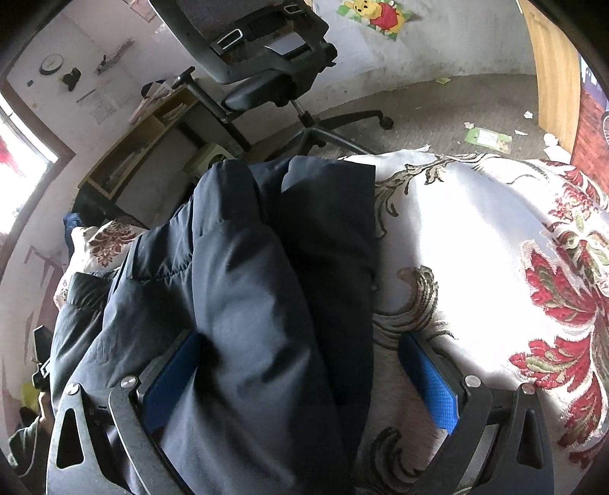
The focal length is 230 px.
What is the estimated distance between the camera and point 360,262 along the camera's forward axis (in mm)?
102

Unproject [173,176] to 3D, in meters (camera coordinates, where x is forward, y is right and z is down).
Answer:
(1.346, -0.870, -0.607)

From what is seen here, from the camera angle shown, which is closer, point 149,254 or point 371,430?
point 371,430

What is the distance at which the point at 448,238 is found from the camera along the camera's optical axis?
99mm

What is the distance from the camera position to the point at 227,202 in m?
0.099

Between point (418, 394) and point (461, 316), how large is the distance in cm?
3.7

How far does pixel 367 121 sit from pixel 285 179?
1191 mm

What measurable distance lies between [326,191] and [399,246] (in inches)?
1.83

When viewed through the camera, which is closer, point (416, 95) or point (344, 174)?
point (344, 174)

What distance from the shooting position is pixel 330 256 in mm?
101

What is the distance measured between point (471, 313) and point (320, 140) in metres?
0.968

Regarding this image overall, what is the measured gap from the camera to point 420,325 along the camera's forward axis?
0.295ft

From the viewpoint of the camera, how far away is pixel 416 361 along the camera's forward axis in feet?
0.256

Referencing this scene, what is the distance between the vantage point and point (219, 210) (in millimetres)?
97

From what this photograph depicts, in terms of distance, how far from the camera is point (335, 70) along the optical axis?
1.064m

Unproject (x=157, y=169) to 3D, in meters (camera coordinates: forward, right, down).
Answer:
(1.231, -0.943, -0.628)

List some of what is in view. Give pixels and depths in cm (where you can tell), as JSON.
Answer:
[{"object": "black office chair", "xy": [267, 57]}, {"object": "bare bedspread", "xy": [476, 248], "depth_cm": 8.8}, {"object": "jacket", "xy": [247, 286], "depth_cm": 8.5}]

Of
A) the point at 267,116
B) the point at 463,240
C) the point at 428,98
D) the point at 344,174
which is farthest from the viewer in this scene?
the point at 267,116
